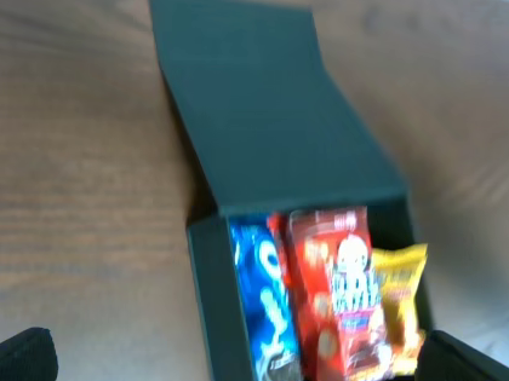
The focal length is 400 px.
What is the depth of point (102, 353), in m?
0.310
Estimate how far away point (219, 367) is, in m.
0.328
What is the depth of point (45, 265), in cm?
30.3
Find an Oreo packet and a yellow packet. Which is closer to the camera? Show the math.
Oreo packet: at (256, 257), depth ~ 29.3 cm
Yellow packet: at (398, 264), depth ~ 35.0 cm
Depths: 29.3 < 35.0
Closer to the camera: Oreo packet
